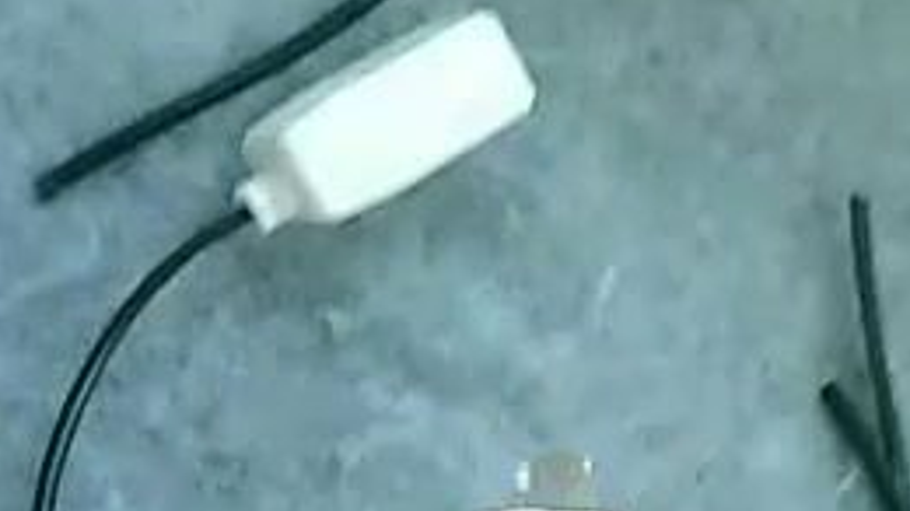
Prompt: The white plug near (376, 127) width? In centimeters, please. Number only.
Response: 2.3

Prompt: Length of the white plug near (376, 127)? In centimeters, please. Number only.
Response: 5.7

